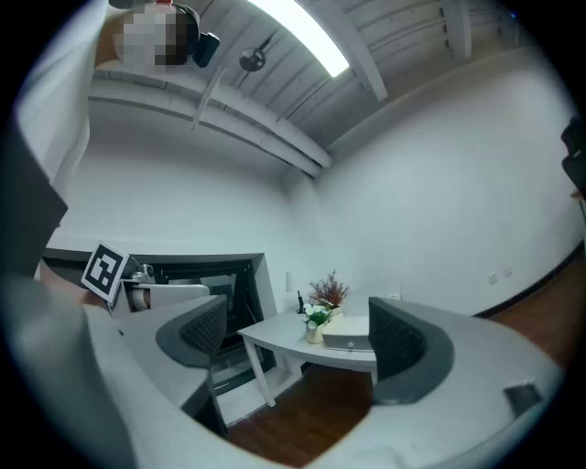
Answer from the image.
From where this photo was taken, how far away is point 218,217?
around 112.8 centimeters

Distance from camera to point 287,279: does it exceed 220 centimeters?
no

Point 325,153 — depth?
around 155.2 centimeters

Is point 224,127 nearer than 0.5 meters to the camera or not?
no

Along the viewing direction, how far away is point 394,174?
around 117.9 centimeters

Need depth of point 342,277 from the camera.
around 144.4 centimeters

